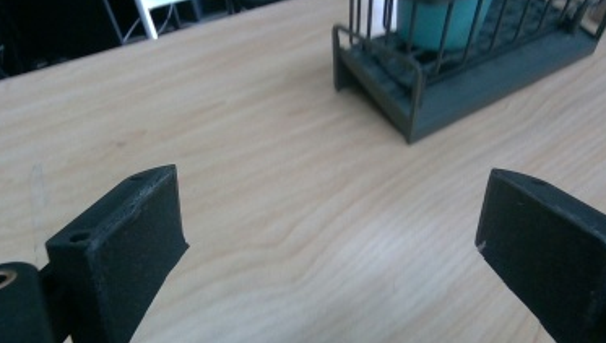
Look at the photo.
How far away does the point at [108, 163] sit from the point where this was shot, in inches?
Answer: 10.3 inches.
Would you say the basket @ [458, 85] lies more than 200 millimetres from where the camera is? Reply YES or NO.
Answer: YES.
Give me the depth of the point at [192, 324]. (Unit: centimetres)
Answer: 17.0 centimetres.
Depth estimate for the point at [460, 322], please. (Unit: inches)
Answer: 6.4 inches.
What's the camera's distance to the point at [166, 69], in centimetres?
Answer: 37.0 centimetres.
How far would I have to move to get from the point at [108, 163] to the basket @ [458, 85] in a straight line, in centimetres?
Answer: 27.4 centimetres.
